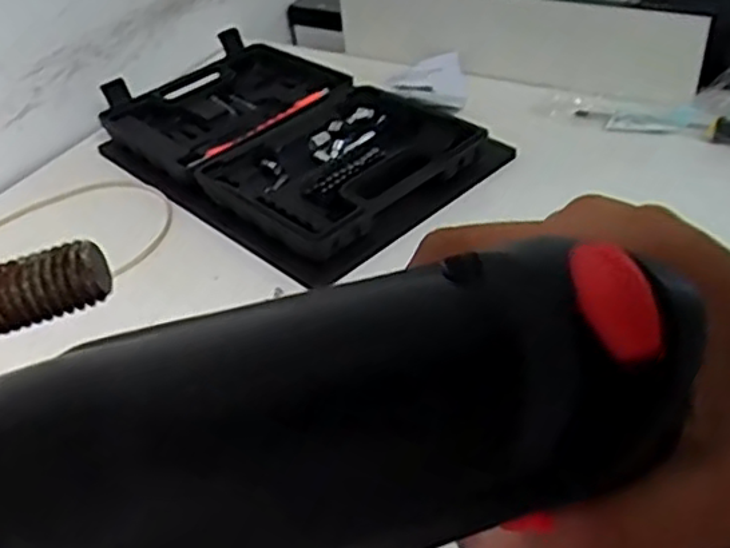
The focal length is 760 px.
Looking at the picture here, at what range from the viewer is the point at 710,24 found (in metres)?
0.66

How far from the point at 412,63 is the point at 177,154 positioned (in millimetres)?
306

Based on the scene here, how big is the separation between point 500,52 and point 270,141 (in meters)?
0.26

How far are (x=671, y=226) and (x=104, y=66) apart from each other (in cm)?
74.9

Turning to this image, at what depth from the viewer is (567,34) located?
72.3cm

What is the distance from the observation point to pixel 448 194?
64.6 cm

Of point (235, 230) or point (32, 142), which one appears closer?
point (235, 230)

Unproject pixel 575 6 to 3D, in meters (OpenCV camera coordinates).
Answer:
(0.194, -0.247, 0.699)

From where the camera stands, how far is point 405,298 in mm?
122

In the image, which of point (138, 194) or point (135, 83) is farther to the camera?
point (135, 83)

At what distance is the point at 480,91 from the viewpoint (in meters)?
0.81

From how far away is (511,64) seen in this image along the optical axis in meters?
0.78

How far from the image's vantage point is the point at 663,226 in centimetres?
16.0

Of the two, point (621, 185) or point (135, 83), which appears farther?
point (135, 83)

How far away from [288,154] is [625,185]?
307 mm

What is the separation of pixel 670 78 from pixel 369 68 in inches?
13.53

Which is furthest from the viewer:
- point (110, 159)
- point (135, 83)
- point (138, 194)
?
point (135, 83)

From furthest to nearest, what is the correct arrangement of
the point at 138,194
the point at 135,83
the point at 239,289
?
1. the point at 135,83
2. the point at 138,194
3. the point at 239,289

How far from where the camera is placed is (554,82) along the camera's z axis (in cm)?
77.4

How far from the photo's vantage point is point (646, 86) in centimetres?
72.3

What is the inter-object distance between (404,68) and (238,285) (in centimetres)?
39.7

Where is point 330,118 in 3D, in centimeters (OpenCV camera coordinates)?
(-3.2, -14.6, 71.0)

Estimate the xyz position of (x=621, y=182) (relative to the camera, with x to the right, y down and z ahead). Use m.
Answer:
(0.233, -0.083, 0.691)
